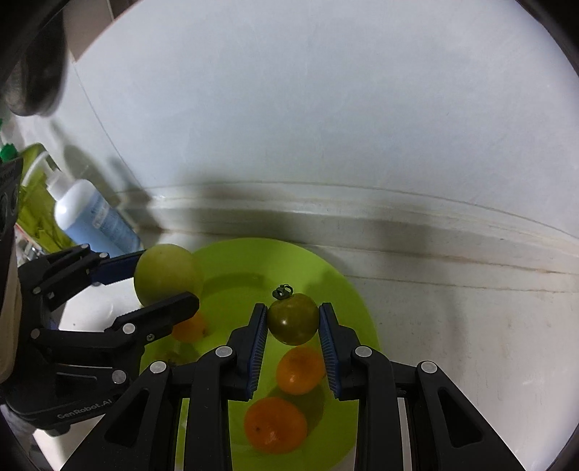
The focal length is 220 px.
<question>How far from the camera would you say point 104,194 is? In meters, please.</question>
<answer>0.244 meters</answer>
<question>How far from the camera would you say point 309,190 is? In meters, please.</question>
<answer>0.181 meters</answer>
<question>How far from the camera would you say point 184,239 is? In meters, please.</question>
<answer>0.249 meters</answer>
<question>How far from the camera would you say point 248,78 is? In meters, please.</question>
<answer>0.106 meters</answer>
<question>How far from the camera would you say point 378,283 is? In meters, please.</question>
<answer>0.188 meters</answer>
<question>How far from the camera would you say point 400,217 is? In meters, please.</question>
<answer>0.168 meters</answer>
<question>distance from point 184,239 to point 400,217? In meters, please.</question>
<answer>0.235 meters</answer>
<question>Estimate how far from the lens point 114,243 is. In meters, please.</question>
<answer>0.188 meters</answer>
